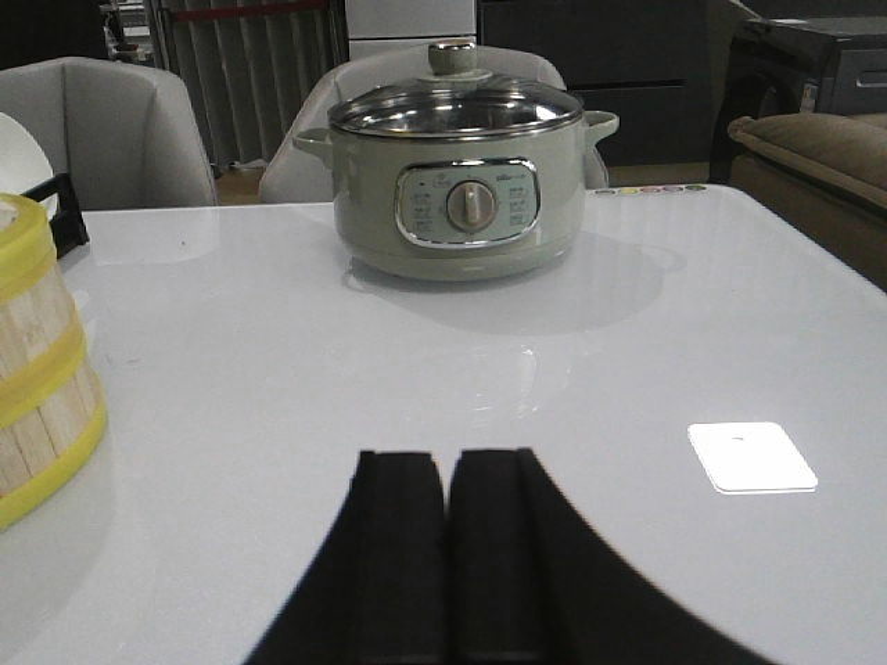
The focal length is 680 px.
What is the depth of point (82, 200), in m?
0.995
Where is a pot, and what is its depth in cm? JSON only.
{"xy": [453, 162], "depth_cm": 54.5}
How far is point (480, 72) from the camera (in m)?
0.636
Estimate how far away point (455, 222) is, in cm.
55.4
